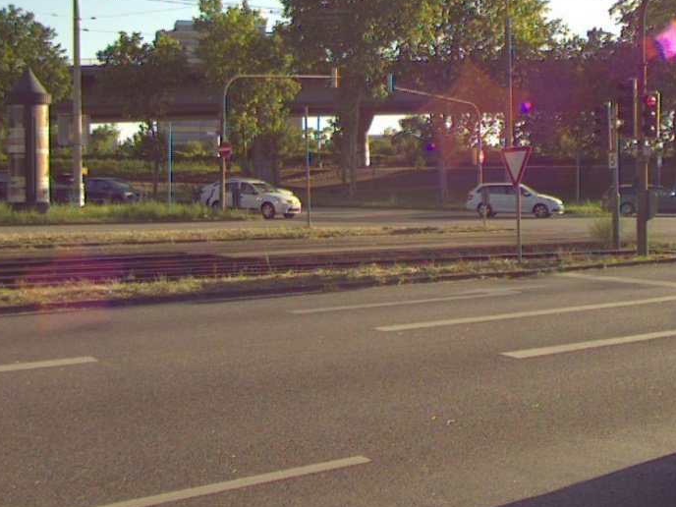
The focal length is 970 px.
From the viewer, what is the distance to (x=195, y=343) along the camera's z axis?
847 centimetres

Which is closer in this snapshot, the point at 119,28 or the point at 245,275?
the point at 245,275

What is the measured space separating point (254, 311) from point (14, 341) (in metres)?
2.72

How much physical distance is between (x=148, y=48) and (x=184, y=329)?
5369 centimetres

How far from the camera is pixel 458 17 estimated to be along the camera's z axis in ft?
196

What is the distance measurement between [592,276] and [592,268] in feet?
3.60

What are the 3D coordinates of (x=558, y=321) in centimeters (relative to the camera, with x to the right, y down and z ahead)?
(220, 65, 974)

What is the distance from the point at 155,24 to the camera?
60.8m

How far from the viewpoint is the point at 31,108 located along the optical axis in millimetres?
34676

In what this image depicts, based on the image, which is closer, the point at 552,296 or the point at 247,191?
the point at 552,296

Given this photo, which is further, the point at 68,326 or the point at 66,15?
the point at 66,15

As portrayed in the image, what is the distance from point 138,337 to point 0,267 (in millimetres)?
7347

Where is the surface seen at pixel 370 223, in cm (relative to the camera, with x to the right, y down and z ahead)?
(94, -85, 2809)

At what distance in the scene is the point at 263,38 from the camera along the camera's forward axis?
58067 mm

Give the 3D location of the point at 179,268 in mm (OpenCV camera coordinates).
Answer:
(-2388, 215, 14508)

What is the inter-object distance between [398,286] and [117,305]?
3.87m

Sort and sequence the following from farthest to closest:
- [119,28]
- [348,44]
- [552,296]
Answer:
[119,28] > [348,44] > [552,296]

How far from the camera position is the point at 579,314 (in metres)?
10.4

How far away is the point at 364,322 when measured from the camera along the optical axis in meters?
9.70

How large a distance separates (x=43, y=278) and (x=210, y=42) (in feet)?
153

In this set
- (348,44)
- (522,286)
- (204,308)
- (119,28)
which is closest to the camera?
(204,308)

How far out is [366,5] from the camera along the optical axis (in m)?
50.5

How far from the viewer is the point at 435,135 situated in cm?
6135
